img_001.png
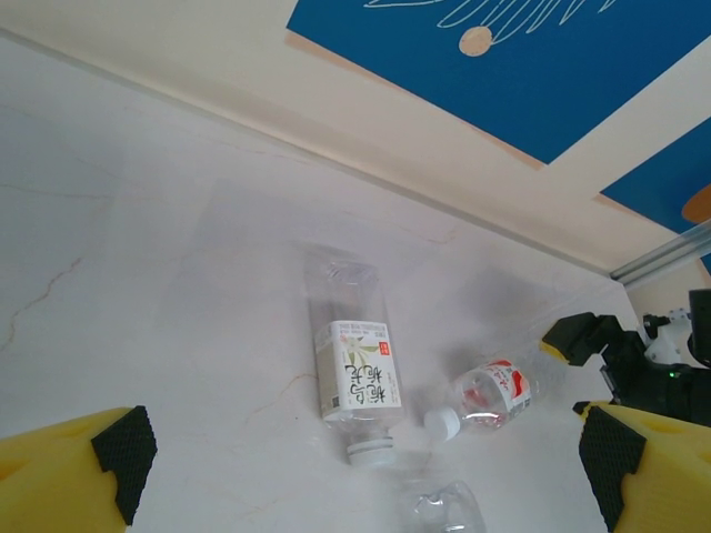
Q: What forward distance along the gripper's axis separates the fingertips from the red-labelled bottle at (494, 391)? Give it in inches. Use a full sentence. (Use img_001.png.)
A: The remaining forward travel before the fingers are even with the red-labelled bottle at (494, 391) is 10.8 inches.
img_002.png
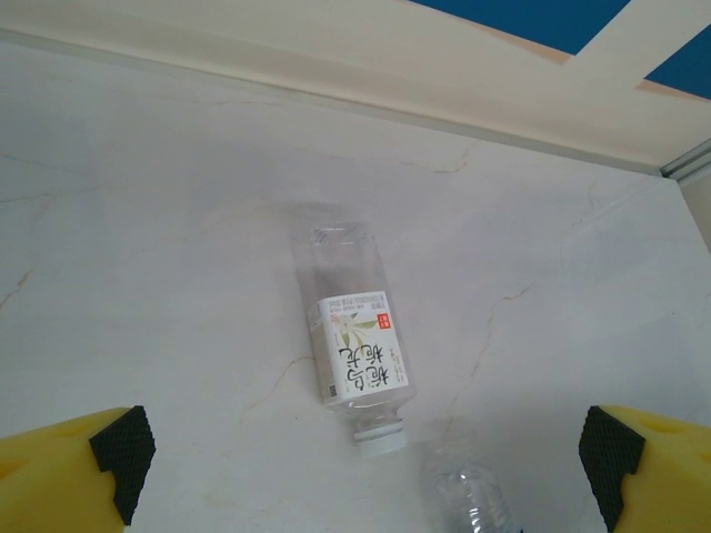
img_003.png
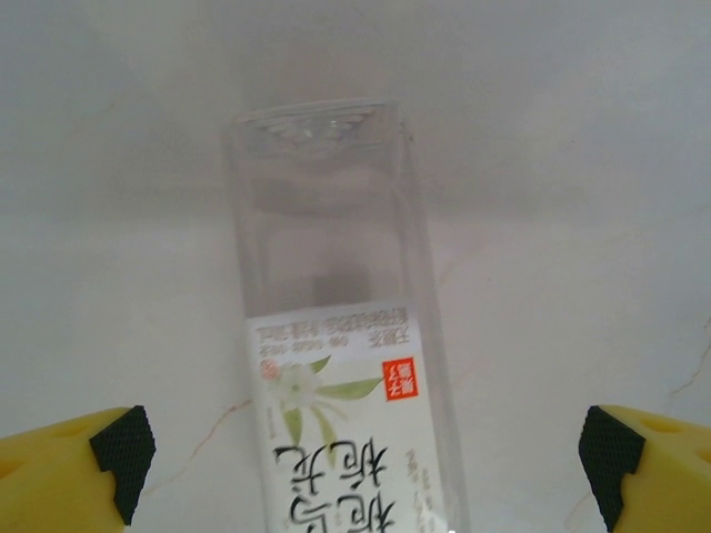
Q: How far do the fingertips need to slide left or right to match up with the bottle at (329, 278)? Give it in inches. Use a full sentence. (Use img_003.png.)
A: Relative to the jaws, the side-to-side position of the bottle at (329, 278) is 0.6 inches left.
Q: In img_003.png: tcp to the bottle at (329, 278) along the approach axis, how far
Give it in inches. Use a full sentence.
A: The remaining forward travel before the fingers are even with the bottle at (329, 278) is 4.0 inches.
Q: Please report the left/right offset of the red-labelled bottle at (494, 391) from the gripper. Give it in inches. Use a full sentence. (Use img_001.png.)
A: The left/right gap between the gripper fingers and the red-labelled bottle at (494, 391) measures 5.4 inches right.
